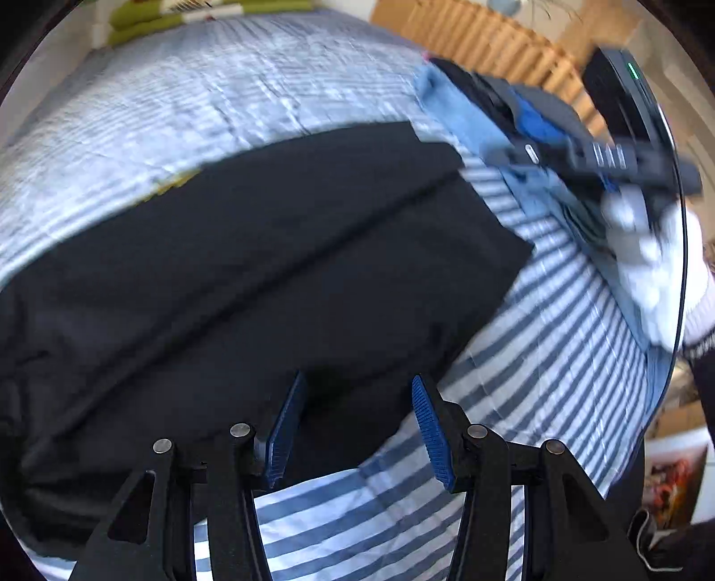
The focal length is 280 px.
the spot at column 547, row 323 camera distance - 223 millimetres
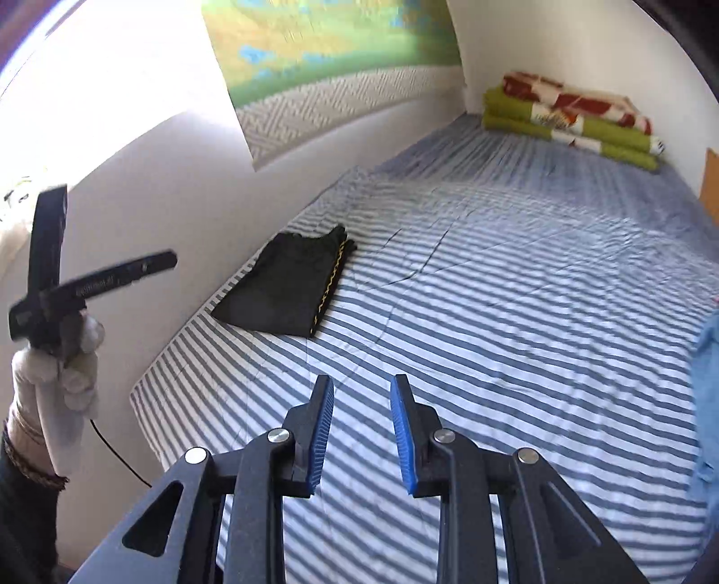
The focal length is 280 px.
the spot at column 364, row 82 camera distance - 609 millimetres
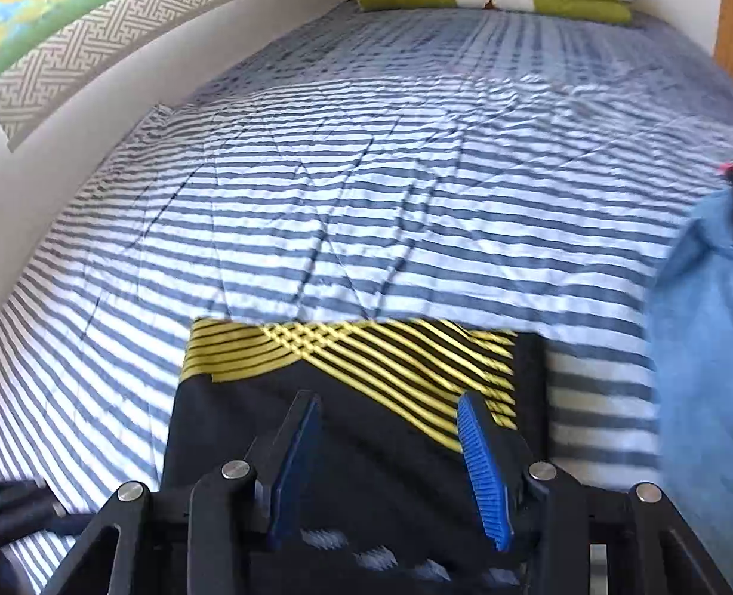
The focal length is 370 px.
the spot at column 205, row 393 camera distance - 219 millimetres
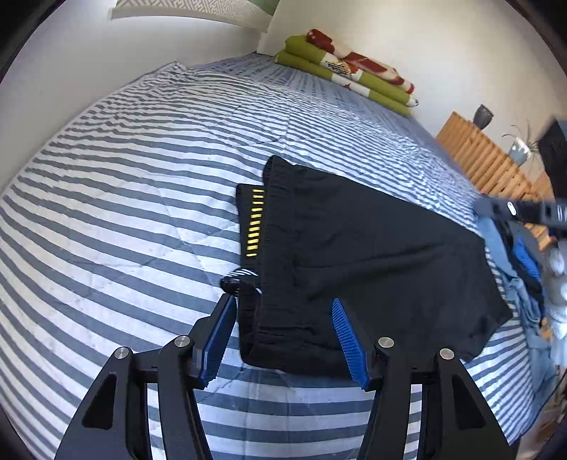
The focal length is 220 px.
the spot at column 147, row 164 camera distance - 240 millimetres
